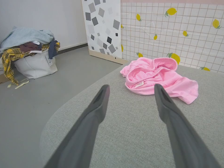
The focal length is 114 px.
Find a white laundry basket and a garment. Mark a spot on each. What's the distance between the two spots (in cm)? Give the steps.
White laundry basket: at (32, 62), depth: about 103.4 cm
Garment: at (158, 78), depth: about 33.3 cm
Gap across the image: about 98.2 cm
Depth gap = 103.4 - 33.3 = 70.1 cm
Distance = sqrt(gap across the image^2 + depth gap^2) = sqrt(98.2^2 + 70.1^2) = 120.7 cm
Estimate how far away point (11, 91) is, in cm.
96.0
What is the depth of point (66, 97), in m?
0.889
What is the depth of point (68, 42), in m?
1.696
